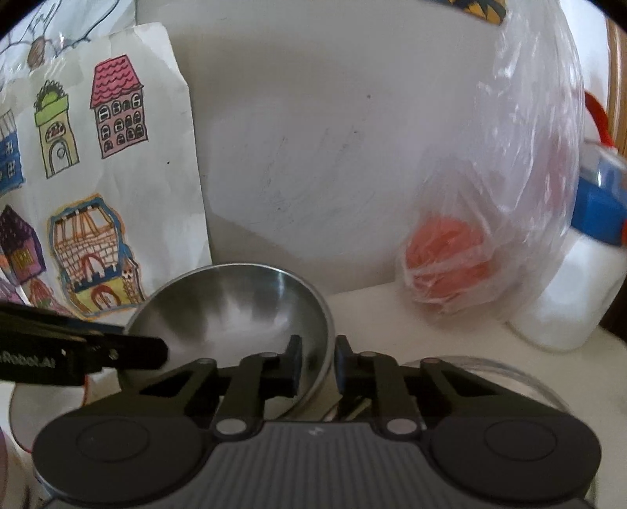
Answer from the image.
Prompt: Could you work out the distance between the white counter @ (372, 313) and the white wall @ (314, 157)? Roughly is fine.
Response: 126 millimetres

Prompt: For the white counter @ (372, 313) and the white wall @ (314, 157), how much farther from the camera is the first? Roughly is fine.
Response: 41 millimetres

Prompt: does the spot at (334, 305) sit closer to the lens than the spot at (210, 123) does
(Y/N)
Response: N

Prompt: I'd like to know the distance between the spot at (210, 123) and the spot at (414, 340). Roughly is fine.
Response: 203 millimetres

